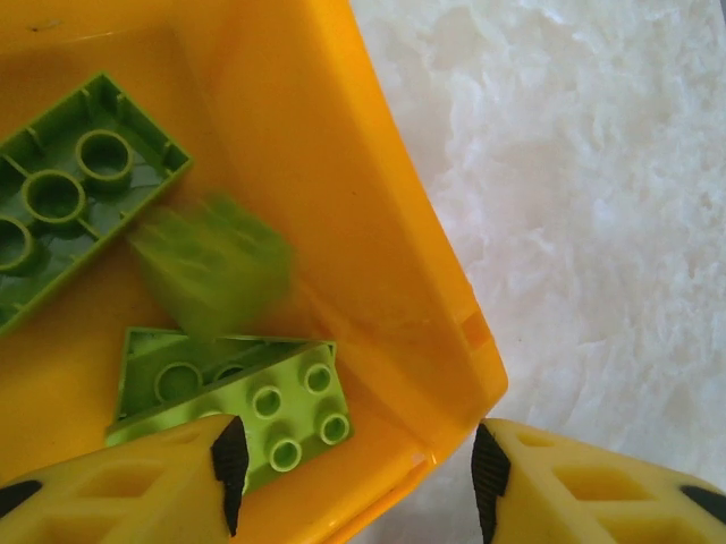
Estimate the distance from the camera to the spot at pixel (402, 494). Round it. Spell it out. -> thirteen centimetres
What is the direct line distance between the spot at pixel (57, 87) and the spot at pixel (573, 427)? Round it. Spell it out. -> twenty-six centimetres
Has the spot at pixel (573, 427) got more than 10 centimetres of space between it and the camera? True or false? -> true
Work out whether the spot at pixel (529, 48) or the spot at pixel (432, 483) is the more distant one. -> the spot at pixel (529, 48)
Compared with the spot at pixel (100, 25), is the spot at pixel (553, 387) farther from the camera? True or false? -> true
